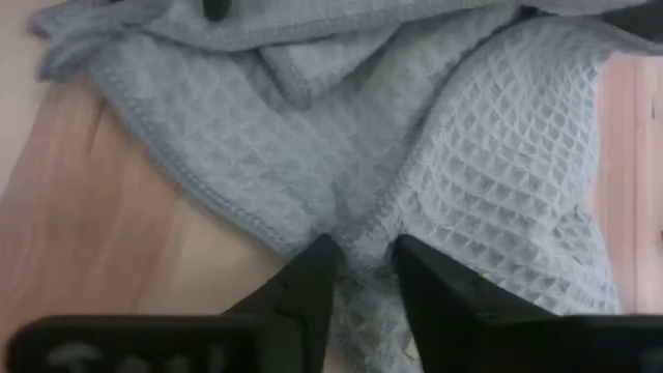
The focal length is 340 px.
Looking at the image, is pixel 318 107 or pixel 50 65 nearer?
pixel 50 65

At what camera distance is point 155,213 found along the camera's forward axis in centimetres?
9.3

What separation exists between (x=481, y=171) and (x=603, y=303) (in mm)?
72

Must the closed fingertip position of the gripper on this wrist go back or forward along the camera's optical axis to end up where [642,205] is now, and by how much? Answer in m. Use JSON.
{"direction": "forward", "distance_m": 0.070}

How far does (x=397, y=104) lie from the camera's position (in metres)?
0.114

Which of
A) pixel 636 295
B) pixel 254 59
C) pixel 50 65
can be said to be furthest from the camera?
pixel 636 295

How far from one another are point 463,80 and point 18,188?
0.435 ft

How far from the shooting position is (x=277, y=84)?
0.111m

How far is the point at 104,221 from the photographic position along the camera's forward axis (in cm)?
8.8

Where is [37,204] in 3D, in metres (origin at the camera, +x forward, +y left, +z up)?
(0.084, 0.074, -0.004)

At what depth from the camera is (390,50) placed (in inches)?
4.54

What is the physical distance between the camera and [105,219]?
8.8 cm

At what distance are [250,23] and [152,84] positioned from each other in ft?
0.109

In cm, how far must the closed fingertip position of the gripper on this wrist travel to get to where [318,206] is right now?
2.0

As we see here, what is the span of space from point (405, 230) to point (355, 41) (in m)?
0.063

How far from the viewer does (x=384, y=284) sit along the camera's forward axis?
0.105 metres

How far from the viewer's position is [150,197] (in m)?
0.093

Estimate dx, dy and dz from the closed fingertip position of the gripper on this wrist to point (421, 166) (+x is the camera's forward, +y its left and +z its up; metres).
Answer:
(0.001, -0.018, 0.026)

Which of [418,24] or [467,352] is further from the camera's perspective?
[418,24]

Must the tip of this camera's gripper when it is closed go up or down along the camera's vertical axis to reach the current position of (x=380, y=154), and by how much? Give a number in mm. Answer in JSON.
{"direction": "up", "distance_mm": 30}

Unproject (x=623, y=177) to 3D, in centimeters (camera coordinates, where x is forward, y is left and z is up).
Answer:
(17.6, -15.3, 0.6)

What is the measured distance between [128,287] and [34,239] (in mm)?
25

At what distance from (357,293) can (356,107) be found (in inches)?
2.46

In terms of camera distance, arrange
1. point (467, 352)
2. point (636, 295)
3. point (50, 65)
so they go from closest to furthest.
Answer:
point (467, 352) → point (50, 65) → point (636, 295)

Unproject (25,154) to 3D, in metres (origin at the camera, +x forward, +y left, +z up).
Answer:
(0.084, 0.078, 0.008)

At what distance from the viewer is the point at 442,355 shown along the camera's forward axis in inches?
2.81
